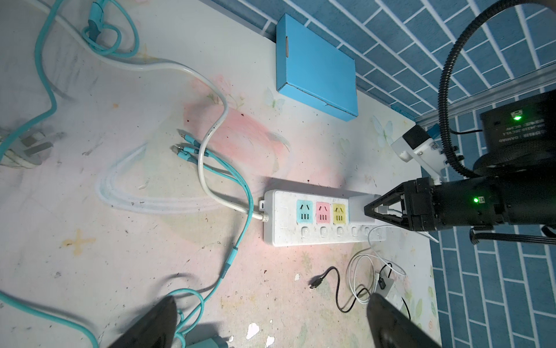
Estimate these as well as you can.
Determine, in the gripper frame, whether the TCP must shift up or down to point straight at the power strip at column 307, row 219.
down
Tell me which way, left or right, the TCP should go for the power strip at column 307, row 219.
right
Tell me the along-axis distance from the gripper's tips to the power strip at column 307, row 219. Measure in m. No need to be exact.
0.19
